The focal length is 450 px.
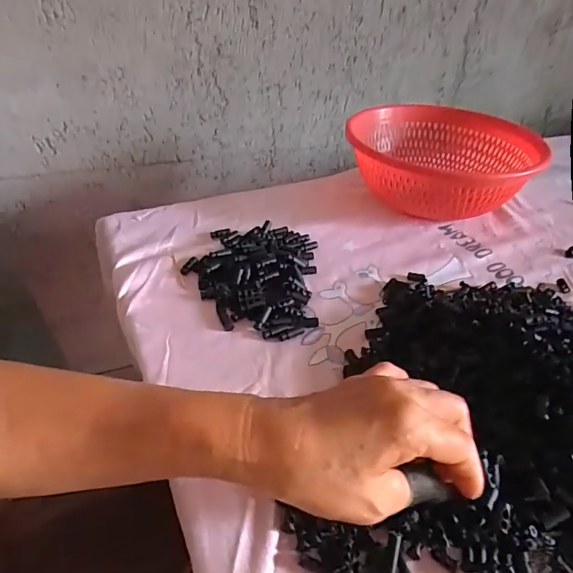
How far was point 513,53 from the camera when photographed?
3.220 feet

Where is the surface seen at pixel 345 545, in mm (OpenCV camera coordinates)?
(36, 157, 274)

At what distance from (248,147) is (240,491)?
697 mm

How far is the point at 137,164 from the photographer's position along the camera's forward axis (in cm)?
81.0

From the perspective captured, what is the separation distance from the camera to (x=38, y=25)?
643 millimetres

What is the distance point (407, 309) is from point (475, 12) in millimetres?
763

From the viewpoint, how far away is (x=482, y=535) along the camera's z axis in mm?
276

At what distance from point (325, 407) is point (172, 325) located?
0.23m

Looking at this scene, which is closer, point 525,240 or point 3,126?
point 525,240

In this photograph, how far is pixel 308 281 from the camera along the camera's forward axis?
491mm

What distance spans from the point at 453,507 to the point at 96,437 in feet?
0.72

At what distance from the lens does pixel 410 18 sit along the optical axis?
0.84 m

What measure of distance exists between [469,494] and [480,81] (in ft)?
3.20

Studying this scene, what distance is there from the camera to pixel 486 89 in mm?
1013

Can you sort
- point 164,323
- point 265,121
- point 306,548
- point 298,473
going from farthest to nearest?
1. point 265,121
2. point 164,323
3. point 306,548
4. point 298,473

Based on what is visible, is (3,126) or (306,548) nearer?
(306,548)

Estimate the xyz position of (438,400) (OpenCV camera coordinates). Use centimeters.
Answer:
(9.0, 6.7, 26.6)

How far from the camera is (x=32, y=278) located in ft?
2.91

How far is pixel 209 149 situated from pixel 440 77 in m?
0.51

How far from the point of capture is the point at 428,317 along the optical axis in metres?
0.41

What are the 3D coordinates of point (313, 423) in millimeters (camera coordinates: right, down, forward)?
(14, 71, 236)

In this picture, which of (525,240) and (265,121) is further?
(265,121)

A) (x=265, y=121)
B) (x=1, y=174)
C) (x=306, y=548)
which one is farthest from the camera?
(x=265, y=121)
